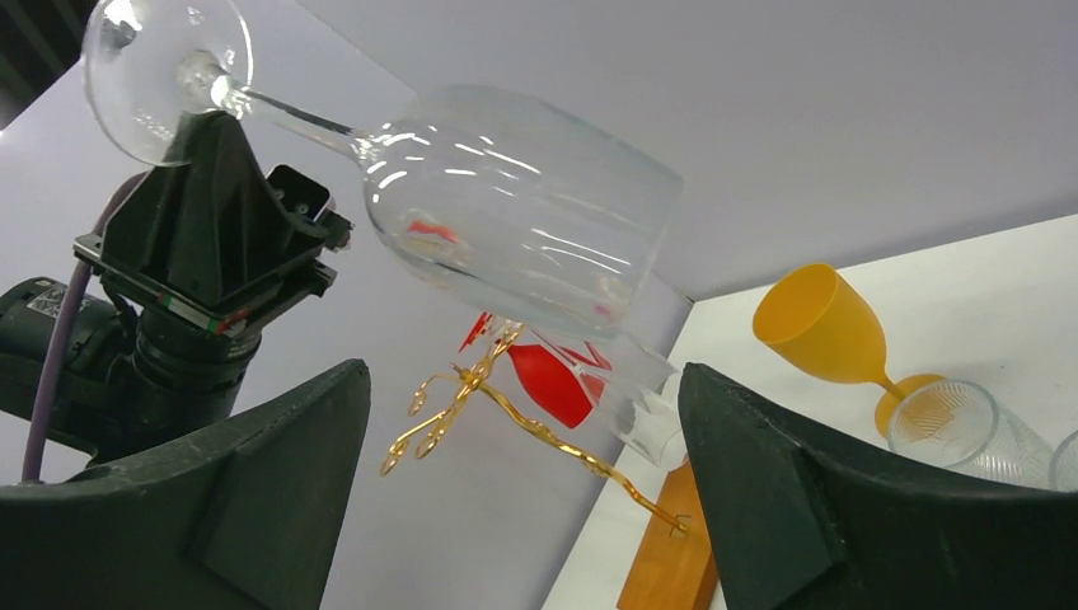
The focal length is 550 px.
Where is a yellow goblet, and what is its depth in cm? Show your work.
Position in the image: (814, 320)
Edges: (814, 376), (874, 315)
Size in the image = √((874 − 814)² + (376 − 315)²) = 86 px
Actual size ≈ 6.7 cm
Depth = focal length × actual size ÷ size in the image = 550 × 6.7 ÷ 86 = 42.8 cm
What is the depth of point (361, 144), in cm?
17.2
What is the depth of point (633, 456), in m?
0.839
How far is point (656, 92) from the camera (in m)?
0.622
